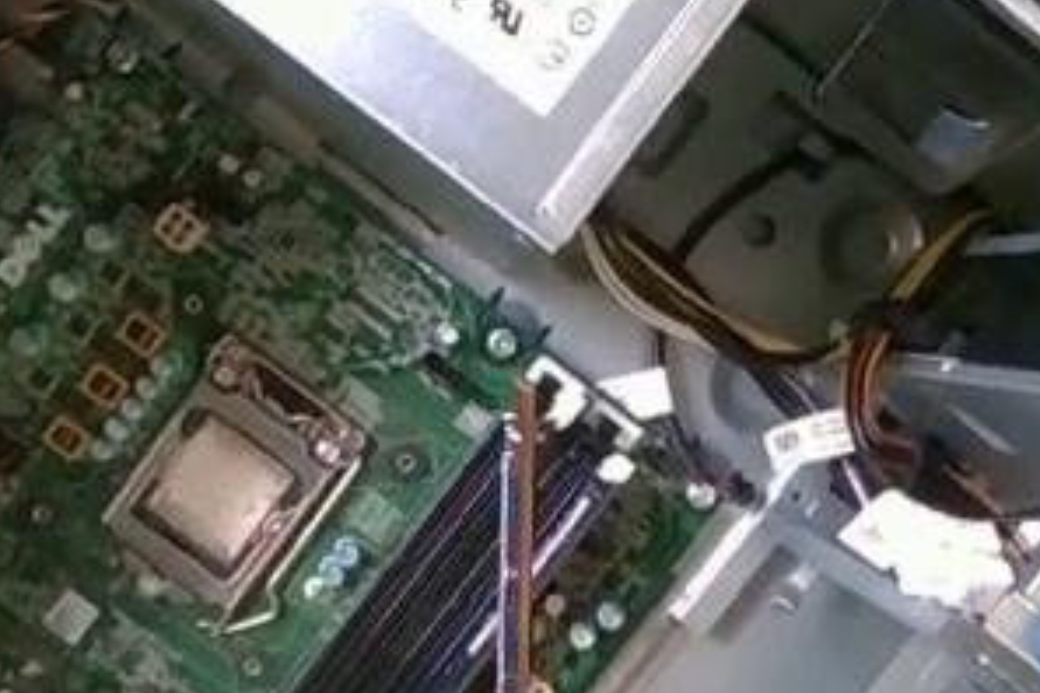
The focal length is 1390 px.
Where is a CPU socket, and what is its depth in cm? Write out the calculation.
Pixel: (253, 463)
Edges: (169, 575), (301, 385)
Span in pixels = √((301 − 169)² + (575 − 385)²) = 231 px
True span ≈ 6.6 cm
Distance = focal length × true span ÷ span in pixels = 1390 × 6.6 ÷ 231 = 39.7 cm
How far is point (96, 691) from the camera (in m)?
0.40
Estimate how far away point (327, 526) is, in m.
0.40
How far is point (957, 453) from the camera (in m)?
0.38
